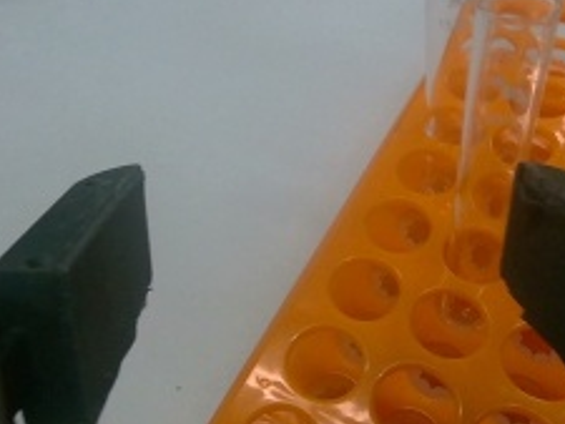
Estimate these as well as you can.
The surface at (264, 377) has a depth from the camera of 13.0cm.
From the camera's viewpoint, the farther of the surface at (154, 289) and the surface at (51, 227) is the surface at (154, 289).
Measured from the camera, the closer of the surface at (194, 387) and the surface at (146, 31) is the surface at (194, 387).
